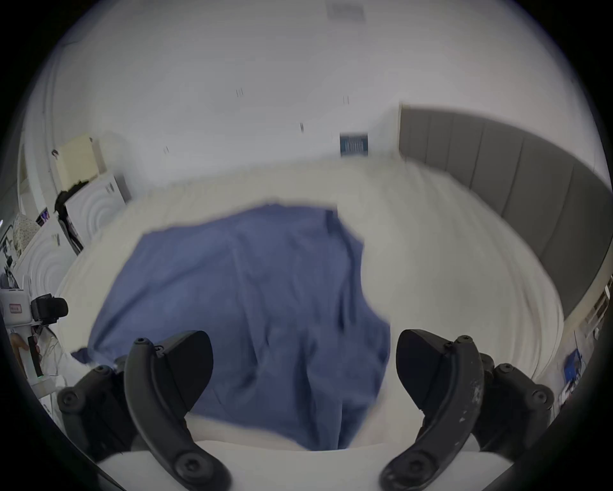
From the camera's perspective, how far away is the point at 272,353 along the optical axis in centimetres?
21.3

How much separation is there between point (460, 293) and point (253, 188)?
682mm

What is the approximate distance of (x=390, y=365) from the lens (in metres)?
0.18

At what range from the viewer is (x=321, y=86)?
30.07 inches

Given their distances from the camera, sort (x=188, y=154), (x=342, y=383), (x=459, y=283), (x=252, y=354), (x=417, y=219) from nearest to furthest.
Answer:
(x=342, y=383) → (x=252, y=354) → (x=459, y=283) → (x=417, y=219) → (x=188, y=154)

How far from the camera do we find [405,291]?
261 millimetres

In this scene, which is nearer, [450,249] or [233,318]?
[233,318]

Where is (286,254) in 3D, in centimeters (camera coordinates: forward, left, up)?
(34.3, 3.9, -1.7)

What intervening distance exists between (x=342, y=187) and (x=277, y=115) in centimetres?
71.8

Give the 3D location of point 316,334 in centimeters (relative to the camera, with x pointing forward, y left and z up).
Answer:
(22.8, -1.3, -12.0)

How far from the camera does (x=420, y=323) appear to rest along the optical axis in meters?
0.22

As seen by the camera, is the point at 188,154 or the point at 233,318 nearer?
the point at 233,318

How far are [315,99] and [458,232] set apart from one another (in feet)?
3.25

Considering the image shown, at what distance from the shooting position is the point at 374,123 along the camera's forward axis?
89.4 centimetres

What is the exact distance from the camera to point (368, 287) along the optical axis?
0.28 m

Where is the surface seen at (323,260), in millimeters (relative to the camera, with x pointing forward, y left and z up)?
(322, -30, -26)

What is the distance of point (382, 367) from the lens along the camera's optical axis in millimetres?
183

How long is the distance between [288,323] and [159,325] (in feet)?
0.80

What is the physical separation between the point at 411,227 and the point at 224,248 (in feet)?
1.40

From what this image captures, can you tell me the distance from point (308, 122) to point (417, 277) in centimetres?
102.2

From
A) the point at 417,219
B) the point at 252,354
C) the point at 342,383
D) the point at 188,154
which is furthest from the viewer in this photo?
the point at 188,154

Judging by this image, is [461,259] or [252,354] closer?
[252,354]

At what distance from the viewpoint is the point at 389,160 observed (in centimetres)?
78.5
